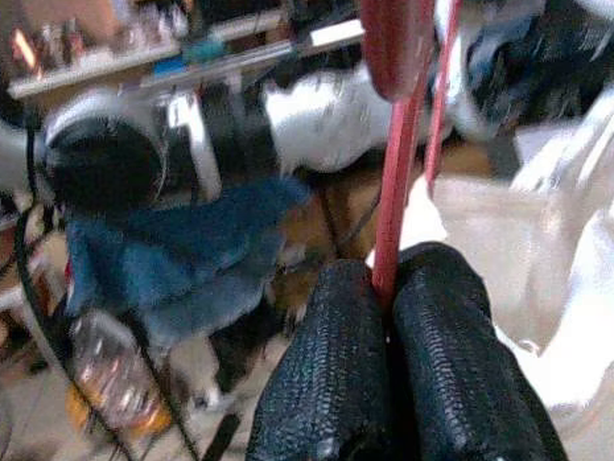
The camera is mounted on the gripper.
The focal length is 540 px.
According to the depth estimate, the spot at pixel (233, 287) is 97 cm from the camera.
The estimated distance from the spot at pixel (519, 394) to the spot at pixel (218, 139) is 29 cm.
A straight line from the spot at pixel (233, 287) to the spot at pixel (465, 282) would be 91 cm long.
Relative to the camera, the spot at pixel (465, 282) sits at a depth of 8 cm.
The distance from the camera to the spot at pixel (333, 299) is 8 cm.
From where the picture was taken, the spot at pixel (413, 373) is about 7 cm away.
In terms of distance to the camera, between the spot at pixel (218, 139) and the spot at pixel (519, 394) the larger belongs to the spot at pixel (218, 139).
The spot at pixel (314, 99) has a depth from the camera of 34 cm.
